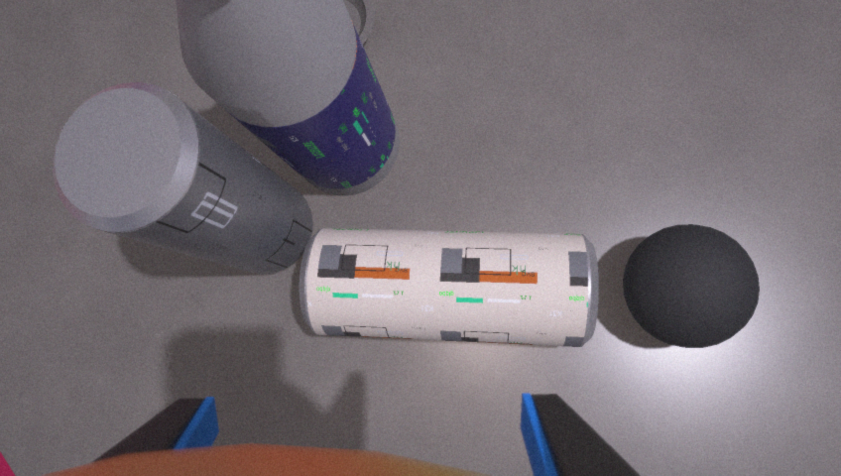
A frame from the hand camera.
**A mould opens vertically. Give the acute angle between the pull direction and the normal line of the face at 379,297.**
around 20 degrees

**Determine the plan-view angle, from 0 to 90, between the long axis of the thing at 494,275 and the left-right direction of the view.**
around 3 degrees

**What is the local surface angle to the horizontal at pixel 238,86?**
around 64 degrees

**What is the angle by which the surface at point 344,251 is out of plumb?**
around 63 degrees

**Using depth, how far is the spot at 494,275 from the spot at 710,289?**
around 9 cm

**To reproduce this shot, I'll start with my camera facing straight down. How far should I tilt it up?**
around 12 degrees

